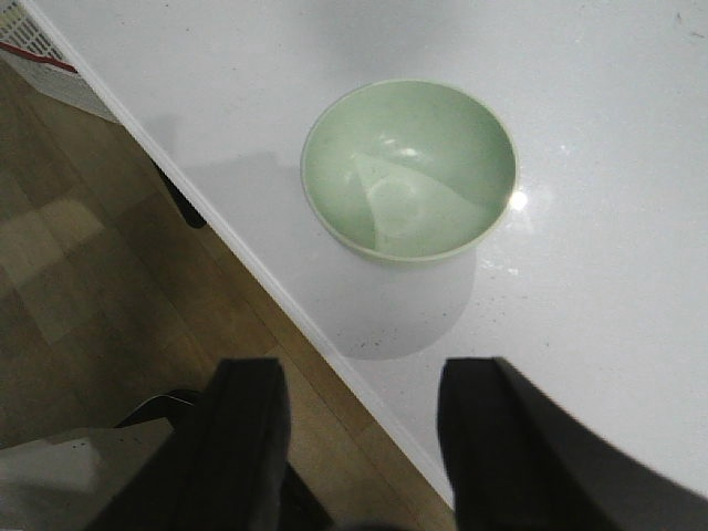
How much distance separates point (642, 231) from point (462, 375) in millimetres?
329

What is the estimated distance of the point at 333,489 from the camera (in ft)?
3.420

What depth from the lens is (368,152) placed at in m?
0.385

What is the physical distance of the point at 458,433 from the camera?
0.095 m

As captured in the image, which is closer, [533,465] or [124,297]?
[533,465]

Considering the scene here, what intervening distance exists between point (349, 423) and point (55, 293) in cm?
72.2

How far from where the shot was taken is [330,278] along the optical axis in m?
0.371

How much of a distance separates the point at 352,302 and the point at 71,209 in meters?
1.188

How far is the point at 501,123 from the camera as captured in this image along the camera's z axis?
34.0 cm

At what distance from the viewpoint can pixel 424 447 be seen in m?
0.325

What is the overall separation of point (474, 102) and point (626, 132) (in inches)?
5.57

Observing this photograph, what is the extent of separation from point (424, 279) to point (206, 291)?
93.9 centimetres

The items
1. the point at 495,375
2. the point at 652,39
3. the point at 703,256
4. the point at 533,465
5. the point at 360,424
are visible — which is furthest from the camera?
the point at 360,424

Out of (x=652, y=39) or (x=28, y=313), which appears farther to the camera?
(x=28, y=313)

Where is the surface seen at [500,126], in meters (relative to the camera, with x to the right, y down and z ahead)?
(0.093, -0.078, 0.340)

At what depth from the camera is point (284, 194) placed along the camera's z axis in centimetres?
40.1

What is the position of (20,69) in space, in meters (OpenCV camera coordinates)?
(-0.838, -0.467, 1.397)

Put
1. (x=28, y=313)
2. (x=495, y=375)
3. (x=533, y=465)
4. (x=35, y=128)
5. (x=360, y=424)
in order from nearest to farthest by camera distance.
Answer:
(x=533, y=465) → (x=495, y=375) → (x=360, y=424) → (x=28, y=313) → (x=35, y=128)

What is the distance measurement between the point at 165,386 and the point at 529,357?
0.964 meters

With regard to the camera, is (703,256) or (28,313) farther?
(28,313)

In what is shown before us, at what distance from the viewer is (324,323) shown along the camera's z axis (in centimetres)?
35.9

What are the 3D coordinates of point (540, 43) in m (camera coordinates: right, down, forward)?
(0.156, -0.172, 0.451)

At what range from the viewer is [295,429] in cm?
109.3
